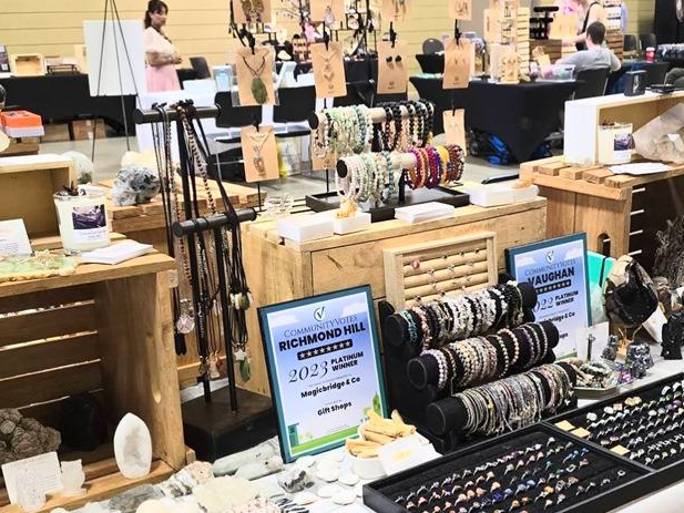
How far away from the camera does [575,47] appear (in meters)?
9.26

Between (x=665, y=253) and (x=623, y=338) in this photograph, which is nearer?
(x=623, y=338)

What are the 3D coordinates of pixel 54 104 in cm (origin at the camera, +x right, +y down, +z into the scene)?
(-314, -166, 883)

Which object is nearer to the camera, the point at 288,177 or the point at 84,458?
the point at 84,458

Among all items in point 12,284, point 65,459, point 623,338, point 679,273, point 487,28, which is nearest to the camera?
point 12,284

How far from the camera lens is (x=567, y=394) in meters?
2.04

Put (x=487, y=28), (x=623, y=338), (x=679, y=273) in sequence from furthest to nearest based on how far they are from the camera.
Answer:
(x=487, y=28) > (x=679, y=273) > (x=623, y=338)

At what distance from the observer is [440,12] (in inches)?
506

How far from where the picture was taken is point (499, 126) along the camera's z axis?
7.18 m

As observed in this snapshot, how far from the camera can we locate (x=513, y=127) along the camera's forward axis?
23.0ft

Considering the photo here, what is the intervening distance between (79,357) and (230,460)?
0.61 metres

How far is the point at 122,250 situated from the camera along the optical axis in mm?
1805

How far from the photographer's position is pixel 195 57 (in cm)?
1099

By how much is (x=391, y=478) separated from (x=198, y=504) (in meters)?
0.41

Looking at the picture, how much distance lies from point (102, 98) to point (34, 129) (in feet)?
14.3

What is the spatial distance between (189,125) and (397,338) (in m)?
0.72

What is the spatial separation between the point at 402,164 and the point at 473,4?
9334mm

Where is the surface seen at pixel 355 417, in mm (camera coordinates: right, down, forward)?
(33, 397, 1998)

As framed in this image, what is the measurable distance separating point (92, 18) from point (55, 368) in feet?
30.1

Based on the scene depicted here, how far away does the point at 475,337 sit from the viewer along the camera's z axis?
6.83 feet

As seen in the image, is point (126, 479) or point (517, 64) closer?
point (126, 479)

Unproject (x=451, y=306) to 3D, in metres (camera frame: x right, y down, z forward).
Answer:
(0.28, 0.13, 2.05)

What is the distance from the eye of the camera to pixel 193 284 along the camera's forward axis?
201cm
